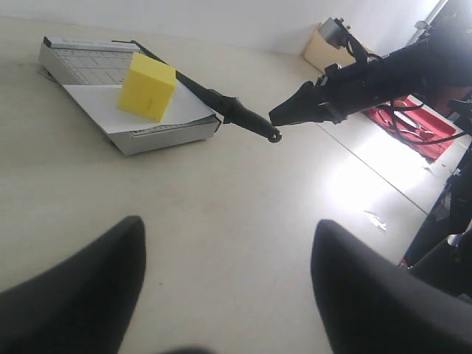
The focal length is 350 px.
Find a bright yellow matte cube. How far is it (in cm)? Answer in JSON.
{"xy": [148, 88], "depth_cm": 45.6}
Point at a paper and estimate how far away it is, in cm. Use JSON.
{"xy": [97, 99], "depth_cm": 46.6}
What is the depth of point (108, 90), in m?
0.495
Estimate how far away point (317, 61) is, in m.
1.370
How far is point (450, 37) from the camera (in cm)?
38.8
